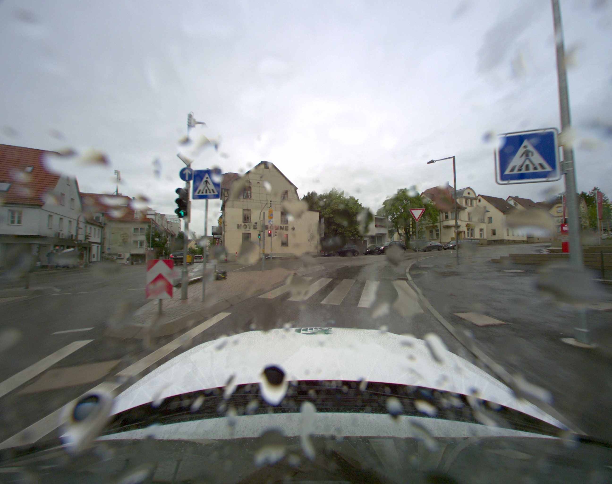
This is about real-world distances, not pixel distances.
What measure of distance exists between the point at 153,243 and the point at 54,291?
46881 mm

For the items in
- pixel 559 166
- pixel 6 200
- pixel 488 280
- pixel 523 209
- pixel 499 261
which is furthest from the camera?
pixel 523 209

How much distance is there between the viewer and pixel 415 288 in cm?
738

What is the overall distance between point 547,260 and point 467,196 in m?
11.1

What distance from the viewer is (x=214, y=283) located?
531cm

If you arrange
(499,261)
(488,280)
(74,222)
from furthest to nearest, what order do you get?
1. (74,222)
2. (499,261)
3. (488,280)

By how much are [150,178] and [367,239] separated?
41.4 meters

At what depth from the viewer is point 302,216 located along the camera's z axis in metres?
32.6

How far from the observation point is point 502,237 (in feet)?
175

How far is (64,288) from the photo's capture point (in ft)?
27.1

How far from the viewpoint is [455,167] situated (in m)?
4.02

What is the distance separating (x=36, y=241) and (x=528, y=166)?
32.8 meters

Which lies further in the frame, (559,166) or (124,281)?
(124,281)

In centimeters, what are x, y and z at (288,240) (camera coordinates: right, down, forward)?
(-295, -1, 3160)

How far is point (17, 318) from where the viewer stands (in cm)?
479

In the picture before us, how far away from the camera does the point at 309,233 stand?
32922 mm

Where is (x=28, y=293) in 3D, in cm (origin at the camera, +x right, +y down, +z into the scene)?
(-873, 163, 708)

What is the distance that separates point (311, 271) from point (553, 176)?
9.42m

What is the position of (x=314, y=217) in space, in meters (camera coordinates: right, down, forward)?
(0.57, -3.28, 33.31)

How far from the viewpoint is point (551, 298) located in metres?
5.42

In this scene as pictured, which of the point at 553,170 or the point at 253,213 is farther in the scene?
the point at 253,213

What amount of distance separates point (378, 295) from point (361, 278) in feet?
10.2

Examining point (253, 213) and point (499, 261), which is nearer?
point (499, 261)
